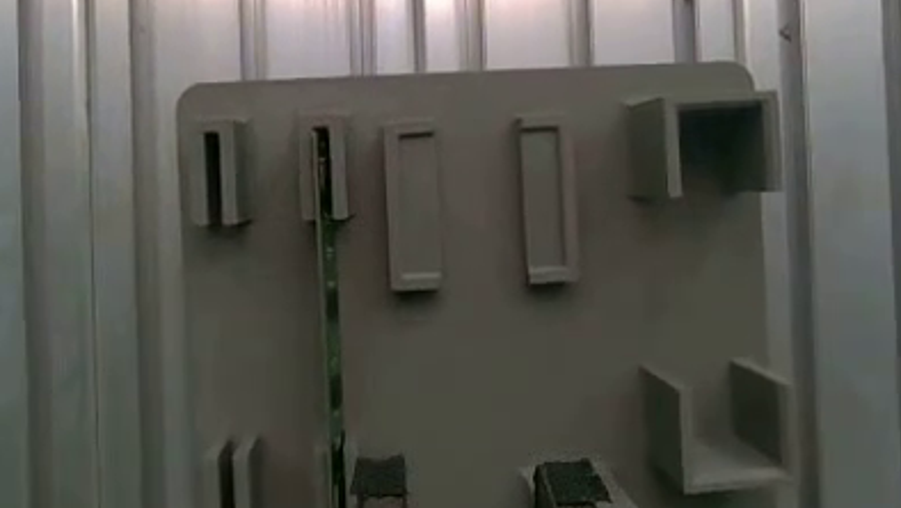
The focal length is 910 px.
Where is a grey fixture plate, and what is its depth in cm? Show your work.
Pixel: (552, 298)
Edge pixels: (196, 390), (758, 365)
Apparent size = √((758 - 196)² + (390 - 365)²) = 563 px
Physical size ≈ 19.7 cm
Depth = focal length · physical size / apparent size = 910 · 19.7 / 563 = 31.8 cm
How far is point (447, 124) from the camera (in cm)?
32.3
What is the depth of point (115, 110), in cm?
32.8
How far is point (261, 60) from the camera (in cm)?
33.2
